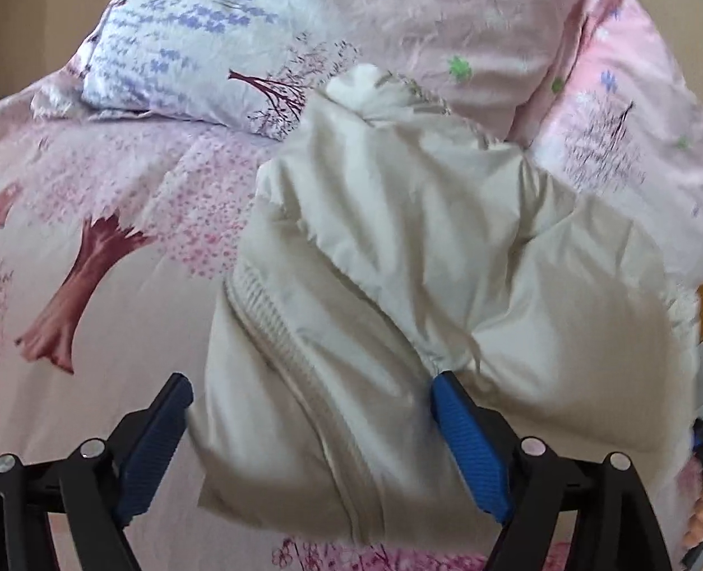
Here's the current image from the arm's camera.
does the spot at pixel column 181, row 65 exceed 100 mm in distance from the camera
Yes.
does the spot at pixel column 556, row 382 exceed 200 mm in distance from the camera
No.
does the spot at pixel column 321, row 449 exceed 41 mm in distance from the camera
Yes.
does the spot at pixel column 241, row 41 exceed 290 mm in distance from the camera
No.
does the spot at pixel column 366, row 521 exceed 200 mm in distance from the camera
No.
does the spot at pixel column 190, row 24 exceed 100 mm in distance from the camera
Yes.
